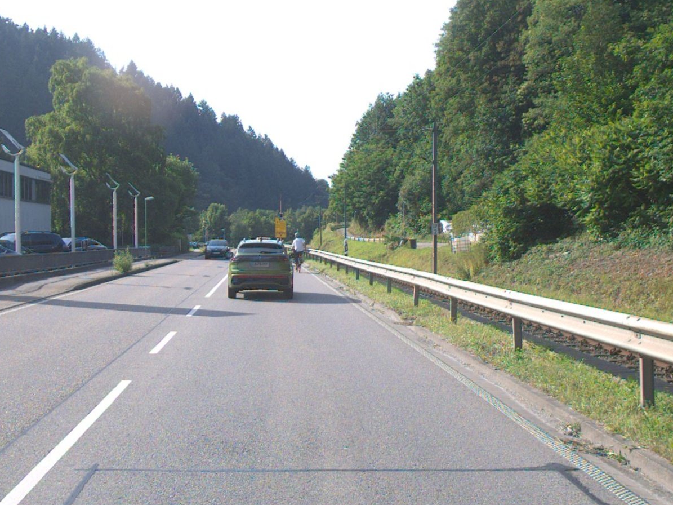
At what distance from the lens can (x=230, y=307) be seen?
20.4 metres

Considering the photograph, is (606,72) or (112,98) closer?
(606,72)

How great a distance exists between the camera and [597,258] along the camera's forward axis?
35516 mm

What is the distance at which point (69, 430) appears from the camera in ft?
23.6

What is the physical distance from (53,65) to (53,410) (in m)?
70.5

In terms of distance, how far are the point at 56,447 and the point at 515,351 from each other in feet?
20.2

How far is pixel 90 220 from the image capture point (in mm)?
73332

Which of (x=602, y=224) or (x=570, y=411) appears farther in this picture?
(x=602, y=224)

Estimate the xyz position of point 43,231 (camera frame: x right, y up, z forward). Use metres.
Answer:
(-21.35, 1.46, 65.10)

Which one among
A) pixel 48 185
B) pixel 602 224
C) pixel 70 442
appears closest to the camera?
pixel 70 442

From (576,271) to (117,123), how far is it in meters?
50.1

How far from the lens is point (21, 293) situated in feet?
77.8

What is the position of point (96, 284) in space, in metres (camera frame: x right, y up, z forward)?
(-7.76, -0.97, 29.01)

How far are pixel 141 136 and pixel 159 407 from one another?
230ft

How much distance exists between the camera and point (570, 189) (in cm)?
3870

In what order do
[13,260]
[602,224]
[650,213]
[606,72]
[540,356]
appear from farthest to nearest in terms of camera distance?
[606,72] > [602,224] > [650,213] > [13,260] > [540,356]

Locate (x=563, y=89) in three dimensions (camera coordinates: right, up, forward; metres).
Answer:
(10.88, 7.43, 44.22)

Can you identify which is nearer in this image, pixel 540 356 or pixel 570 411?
pixel 570 411

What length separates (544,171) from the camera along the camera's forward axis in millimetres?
40688

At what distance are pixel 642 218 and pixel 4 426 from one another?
3037 cm

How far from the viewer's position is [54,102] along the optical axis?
243 feet

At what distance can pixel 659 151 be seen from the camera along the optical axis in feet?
106

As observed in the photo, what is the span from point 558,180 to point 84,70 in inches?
1878
